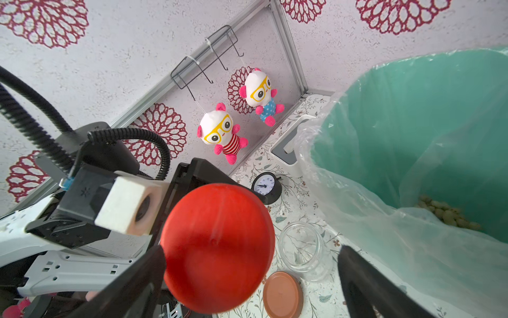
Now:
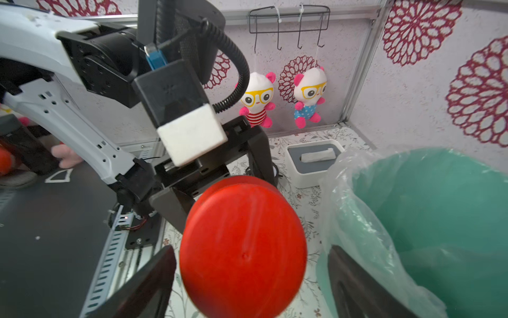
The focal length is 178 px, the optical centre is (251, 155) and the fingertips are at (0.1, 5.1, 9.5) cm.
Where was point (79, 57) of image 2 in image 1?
[50, 234]
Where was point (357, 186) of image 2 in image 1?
[319, 153]
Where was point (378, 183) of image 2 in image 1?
[340, 134]
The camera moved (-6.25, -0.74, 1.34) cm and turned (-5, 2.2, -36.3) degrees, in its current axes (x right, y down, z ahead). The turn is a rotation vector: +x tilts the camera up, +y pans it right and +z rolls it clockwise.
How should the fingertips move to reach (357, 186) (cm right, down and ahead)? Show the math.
Same point in image 1: (319, 153)
Lens distortion: small
Corrected for the turn = (319, 153) rotated by (5, -2.2, 36.3) degrees = (304, 176)
Shift in x = 304 − 357 = -53 px
Pixels from centre = 304 − 251 = 53 px
Depth = (focal length × move right − pixels from centre × move ahead) / shift = (178 × (-6.25) − 53 × 1.34) / (-53) = (-1112.5 − 71.02) / (-53) = -1183.52 / (-53) = 22.3 cm
Right of the camera ≈ 13.2 cm
Down from the camera ≈ 3.6 cm
Offset = (right, down, depth) − fingertips = (13.2, 3.6, 22.3) − (0.1, 5.1, 9.5) = (13.1, -1.5, 12.8) cm
Would closing now pinch that exact spot? no
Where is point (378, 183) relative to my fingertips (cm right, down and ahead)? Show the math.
Same point in image 1: (340, 134)
Lens distortion: small
Corrected for the turn = (340, 134) rotated by (5, -2.2, 36.3) degrees = (332, 174)
Shift in x = 332 − 378 = -46 px
Pixels from centre = 332 − 251 = 81 px
Depth = (focal length × move right − pixels from centre × move ahead) / shift = (178 × (-6.25) − 81 × 1.34) / (-46) = (-1112.5 − 108.54) / (-46) = -1221.04 / (-46) = 26.5 cm
Right of the camera ≈ 18.9 cm
Down from the camera ≈ 3.9 cm
Offset = (right, down, depth) − fingertips = (18.9, 3.9, 26.5) − (0.1, 5.1, 9.5) = (18.8, -1.2, 17.0) cm
Would closing now pinch that exact spot? no
